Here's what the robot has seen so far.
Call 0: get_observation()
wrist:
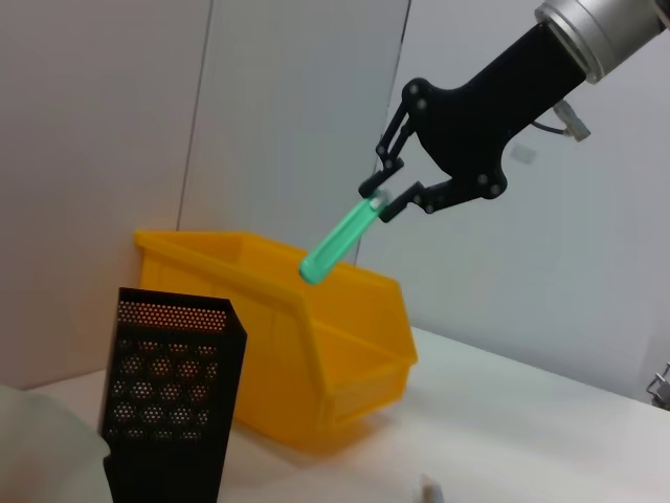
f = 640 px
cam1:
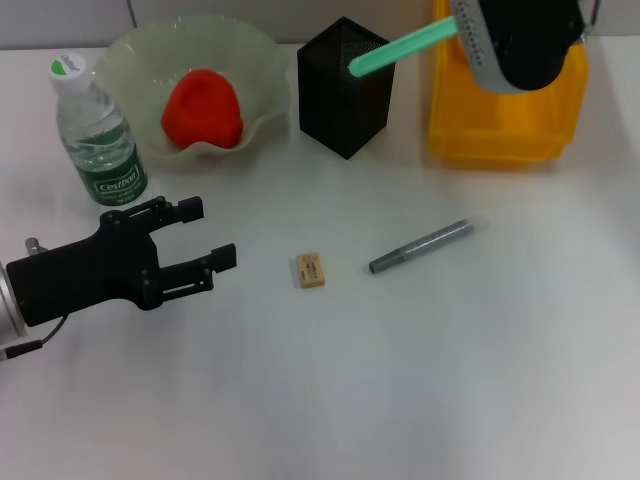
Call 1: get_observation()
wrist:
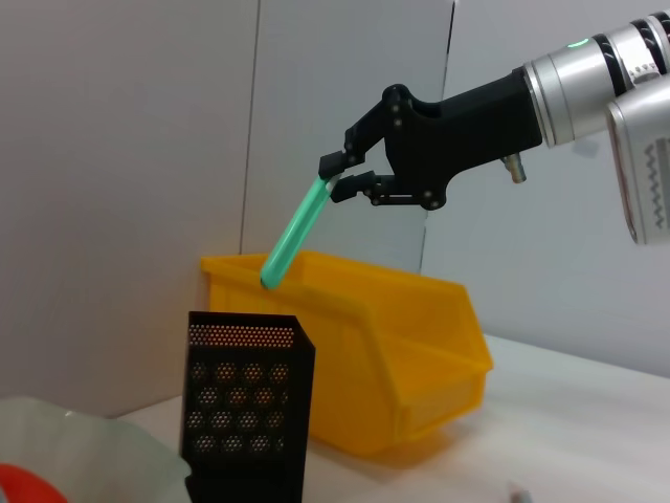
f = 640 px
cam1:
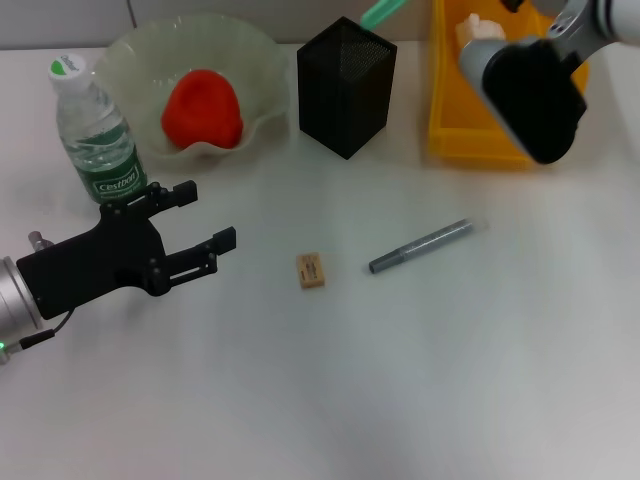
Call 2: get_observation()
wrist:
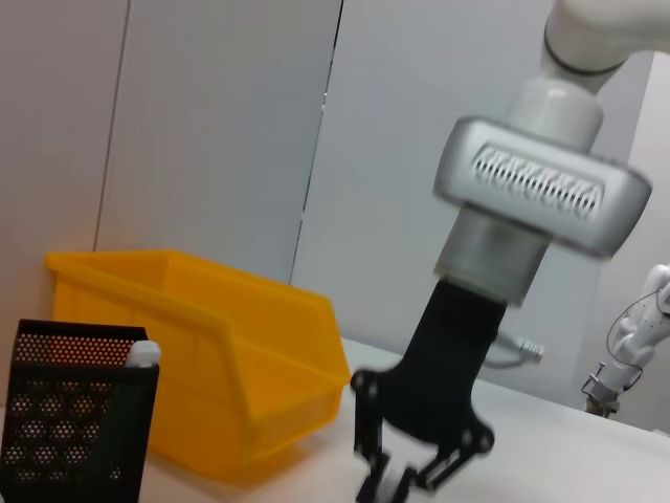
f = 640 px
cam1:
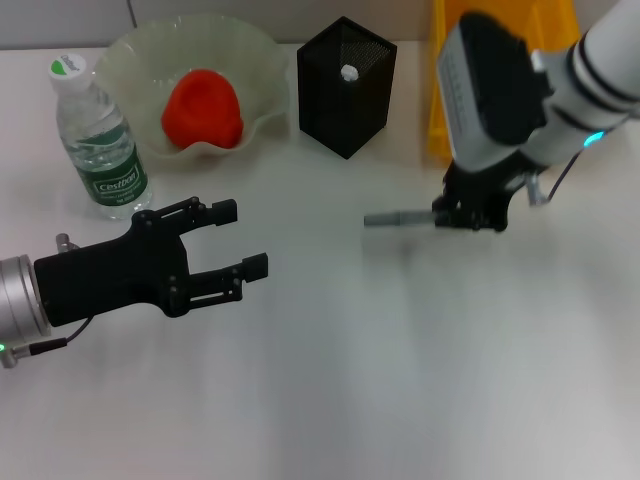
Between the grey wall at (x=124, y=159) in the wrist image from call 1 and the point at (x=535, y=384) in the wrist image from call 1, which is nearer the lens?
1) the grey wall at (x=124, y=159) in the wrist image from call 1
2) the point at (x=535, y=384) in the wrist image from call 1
1
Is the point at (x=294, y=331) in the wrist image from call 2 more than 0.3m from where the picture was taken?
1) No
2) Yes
2
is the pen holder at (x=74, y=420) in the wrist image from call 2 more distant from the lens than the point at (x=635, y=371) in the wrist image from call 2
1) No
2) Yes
1
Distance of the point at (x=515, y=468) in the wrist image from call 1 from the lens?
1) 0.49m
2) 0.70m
1
